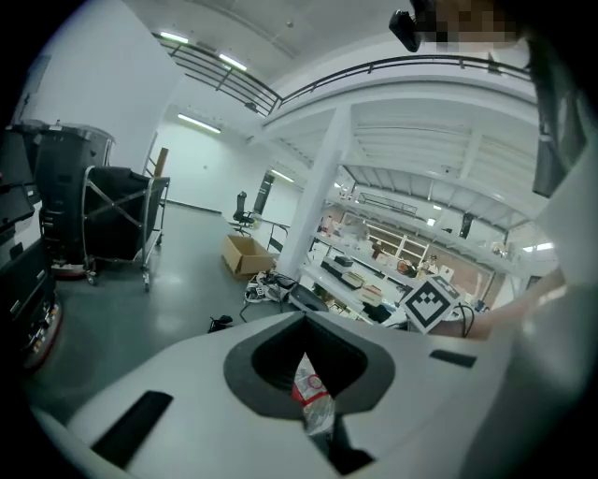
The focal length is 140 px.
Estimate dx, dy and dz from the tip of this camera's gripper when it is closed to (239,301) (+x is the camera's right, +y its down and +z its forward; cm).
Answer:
(-55.5, 47.0, 99.7)

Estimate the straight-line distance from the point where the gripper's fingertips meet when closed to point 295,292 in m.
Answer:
1.449

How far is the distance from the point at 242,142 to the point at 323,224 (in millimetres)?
4210

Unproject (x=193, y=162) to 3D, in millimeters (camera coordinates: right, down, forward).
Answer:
(-3076, -2234, 3088)

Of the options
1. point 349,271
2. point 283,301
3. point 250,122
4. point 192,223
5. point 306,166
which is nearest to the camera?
point 283,301

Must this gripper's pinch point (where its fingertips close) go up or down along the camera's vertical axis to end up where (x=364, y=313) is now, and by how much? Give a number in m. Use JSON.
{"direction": "down", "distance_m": 0.552}

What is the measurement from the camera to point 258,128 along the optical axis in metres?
2.868

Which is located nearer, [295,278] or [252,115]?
[295,278]

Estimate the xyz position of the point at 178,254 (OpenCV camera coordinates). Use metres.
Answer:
(-1.442, 0.147, 1.328)

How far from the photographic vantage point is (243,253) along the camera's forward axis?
6.197 feet

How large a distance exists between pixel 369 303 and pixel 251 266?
1203 mm

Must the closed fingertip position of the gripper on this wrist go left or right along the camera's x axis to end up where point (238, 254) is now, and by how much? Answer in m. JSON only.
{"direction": "left", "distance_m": 0.650}

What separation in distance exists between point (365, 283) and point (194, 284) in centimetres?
177.1

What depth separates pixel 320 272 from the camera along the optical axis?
163.0 centimetres

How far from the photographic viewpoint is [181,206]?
324.1 cm

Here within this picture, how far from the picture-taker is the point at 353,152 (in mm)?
2397

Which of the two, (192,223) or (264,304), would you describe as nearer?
(264,304)

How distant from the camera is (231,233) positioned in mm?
2818

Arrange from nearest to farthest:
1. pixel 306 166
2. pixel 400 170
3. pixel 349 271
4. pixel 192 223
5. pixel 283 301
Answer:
pixel 400 170 → pixel 283 301 → pixel 349 271 → pixel 192 223 → pixel 306 166

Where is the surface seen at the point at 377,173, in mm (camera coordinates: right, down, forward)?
(787, -721, 1313)

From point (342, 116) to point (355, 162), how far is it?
2.239 ft

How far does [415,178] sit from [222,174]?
4.674 meters

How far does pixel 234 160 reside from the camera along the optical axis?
3.801 meters

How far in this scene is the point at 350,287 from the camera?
1467 mm

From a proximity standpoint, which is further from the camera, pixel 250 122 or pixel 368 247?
pixel 250 122

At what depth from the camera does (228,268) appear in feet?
5.032

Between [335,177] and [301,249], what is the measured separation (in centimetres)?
91.9
